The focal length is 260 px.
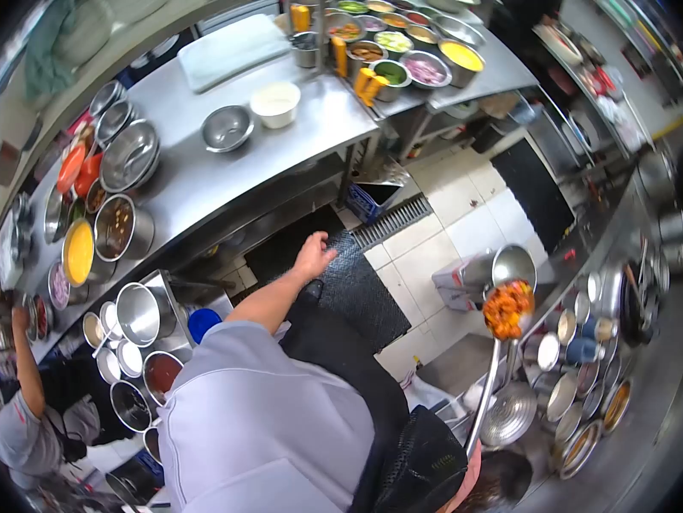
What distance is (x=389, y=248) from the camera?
5.027 ft

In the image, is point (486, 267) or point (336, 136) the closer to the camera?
point (336, 136)

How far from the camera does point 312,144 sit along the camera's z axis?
2.242 feet

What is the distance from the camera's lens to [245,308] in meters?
0.411

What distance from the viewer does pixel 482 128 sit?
1391mm

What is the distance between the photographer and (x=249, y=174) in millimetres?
674

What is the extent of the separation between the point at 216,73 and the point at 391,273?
1335 mm

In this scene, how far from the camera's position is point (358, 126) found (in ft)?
2.246

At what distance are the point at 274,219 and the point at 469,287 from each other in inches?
39.05

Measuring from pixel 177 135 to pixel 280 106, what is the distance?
368mm

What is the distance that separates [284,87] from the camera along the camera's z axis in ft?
2.100

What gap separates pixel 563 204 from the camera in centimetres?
163.7

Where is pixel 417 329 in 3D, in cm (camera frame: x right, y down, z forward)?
(45.0, 42.9, 146.8)

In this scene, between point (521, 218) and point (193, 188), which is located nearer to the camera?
point (193, 188)

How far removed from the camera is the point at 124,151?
1.769ft

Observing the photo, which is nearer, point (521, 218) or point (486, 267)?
point (486, 267)

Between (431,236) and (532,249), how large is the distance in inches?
34.12

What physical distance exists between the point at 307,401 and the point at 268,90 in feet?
2.553

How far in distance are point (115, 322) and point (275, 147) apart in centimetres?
70.4

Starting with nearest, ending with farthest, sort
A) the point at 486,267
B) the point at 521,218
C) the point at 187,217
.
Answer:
the point at 187,217 < the point at 486,267 < the point at 521,218

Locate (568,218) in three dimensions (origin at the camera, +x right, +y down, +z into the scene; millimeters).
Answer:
(1968, -322, 1632)

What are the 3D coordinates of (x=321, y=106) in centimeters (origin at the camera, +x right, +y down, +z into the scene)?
(-6.4, -47.2, 72.8)

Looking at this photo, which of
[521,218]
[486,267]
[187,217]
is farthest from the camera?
[521,218]
